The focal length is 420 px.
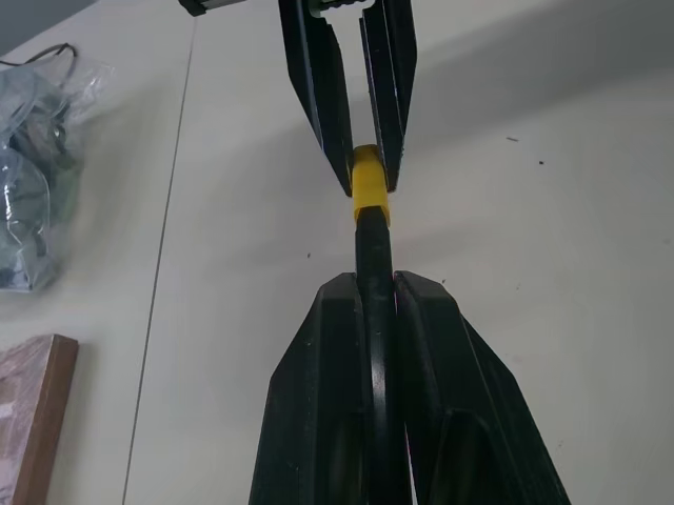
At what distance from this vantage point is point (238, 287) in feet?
0.744

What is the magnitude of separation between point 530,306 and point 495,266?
0.86 inches

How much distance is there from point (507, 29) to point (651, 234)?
14.4 centimetres

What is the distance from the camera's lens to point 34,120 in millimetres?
304

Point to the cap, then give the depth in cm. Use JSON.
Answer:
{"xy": [367, 185], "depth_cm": 11.8}

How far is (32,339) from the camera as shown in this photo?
9.98 inches

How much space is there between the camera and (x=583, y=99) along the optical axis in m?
0.196

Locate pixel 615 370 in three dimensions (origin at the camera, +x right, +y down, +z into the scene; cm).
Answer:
(9.7, 4.1, 14.3)

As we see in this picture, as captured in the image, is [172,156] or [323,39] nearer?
[323,39]

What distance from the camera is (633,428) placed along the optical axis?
0.133 m

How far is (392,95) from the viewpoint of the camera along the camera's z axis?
4.75 inches

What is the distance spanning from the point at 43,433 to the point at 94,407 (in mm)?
28

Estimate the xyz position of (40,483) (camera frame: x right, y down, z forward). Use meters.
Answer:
(-0.154, 0.121, 0.213)

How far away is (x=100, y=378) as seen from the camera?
236 mm

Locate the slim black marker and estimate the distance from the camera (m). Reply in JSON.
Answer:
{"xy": [371, 247], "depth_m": 0.100}

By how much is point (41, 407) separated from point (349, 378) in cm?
24.4

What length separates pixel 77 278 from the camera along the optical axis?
284 millimetres

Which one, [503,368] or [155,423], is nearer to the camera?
[503,368]
